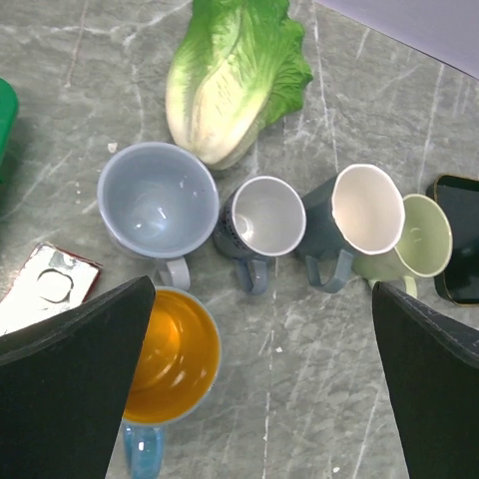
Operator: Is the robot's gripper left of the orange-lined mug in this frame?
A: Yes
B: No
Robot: B
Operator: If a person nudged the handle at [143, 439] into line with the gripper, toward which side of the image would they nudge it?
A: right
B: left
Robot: A
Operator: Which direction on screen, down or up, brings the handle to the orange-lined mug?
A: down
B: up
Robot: B
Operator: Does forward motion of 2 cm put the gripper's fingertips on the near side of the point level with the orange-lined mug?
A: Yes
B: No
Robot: A
